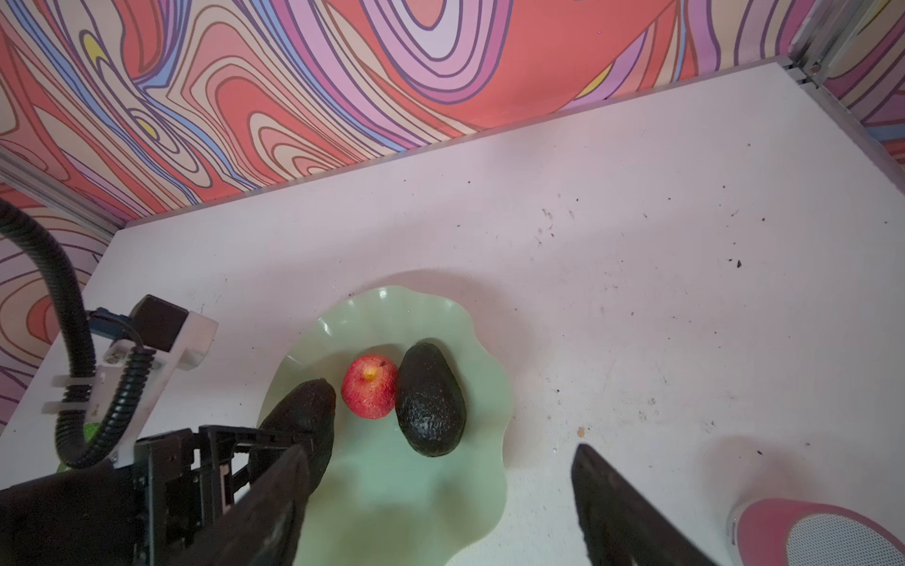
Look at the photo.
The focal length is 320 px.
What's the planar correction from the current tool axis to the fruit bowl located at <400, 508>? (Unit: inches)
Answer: Left by 1 in and down by 8 in
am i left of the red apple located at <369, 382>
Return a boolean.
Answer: False
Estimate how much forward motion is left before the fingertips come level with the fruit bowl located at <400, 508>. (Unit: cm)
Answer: 10 cm
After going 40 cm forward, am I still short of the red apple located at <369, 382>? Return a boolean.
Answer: False
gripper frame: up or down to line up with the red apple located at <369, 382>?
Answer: Down
